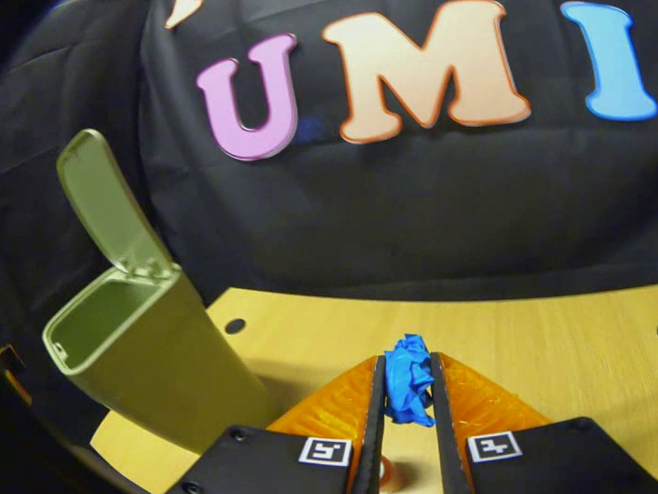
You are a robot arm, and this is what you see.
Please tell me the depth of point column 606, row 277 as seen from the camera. roughly 44.6 centimeters
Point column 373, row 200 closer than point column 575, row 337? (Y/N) N
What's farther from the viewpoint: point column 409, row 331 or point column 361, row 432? point column 409, row 331
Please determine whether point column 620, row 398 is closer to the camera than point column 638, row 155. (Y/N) Y
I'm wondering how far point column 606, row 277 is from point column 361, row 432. roughly 67.2 centimeters
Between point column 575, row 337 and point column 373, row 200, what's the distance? roughly 45.2 centimeters
